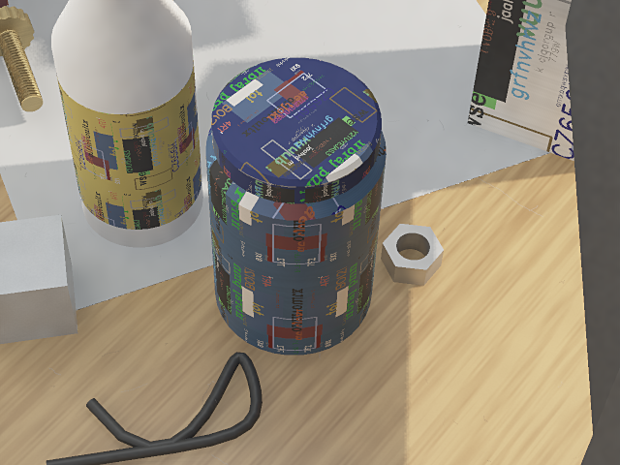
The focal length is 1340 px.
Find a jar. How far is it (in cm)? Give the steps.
Pixel: (294, 203)
Opposite edges: (209, 206), (380, 206)
Size in pixels = 380 - 209 = 171 px
Physical size: about 7.1 cm
Distance from the camera = focal length * physical size / size in pixels = 1340 * 7.1 / 171 = 55.6 cm
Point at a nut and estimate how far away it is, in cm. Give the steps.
Pixel: (414, 241)
Opposite edges: (382, 251), (442, 257)
Size in pixels = sqrt((442 - 382)^2 + (257 - 251)^2) = 60 px
Physical size: about 2.9 cm
Distance from the camera = focal length * physical size / size in pixels = 1340 * 2.9 / 60 = 64.8 cm
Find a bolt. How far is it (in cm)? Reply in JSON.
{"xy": [16, 57], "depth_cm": 70.5}
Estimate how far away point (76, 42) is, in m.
0.56
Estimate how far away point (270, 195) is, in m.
0.53
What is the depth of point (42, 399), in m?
0.61
